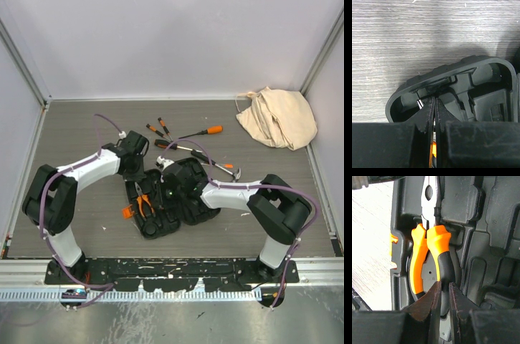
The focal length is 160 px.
How far does the hand need to go straight ahead to be even with the open black tool case near <509, 248> (mm)?
The open black tool case near <509, 248> is 6 mm ahead.

Would you say the orange-and-black pliers near <419, 260> is less than 100 mm from the gripper's fingertips? True or false?
true

What left-right shift would put the TCP in line with the open black tool case near <509, 248> (mm)?
Should be 51 mm right.

